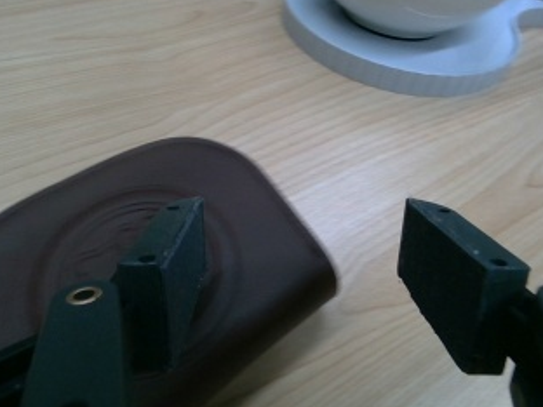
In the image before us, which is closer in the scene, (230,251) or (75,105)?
(230,251)

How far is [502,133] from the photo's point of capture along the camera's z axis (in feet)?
0.720

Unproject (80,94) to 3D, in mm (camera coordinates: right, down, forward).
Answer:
(-102, -58, 199)

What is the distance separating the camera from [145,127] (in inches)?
7.44

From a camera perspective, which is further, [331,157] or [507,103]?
[507,103]

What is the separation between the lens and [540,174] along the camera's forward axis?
201 millimetres

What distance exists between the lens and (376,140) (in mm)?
203

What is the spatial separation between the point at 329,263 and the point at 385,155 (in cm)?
9.2

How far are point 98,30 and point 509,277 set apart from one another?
0.852 ft

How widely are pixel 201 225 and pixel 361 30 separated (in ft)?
0.681

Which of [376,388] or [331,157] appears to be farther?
[331,157]

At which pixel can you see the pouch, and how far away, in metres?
(56, 256), 0.113 metres

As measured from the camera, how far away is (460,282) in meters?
0.075

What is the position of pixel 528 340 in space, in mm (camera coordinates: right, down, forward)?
(44, 23, 65)

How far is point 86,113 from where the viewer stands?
0.190m

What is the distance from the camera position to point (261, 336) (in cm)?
11.2

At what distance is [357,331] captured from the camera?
0.453ft

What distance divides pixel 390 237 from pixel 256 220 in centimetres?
6.9
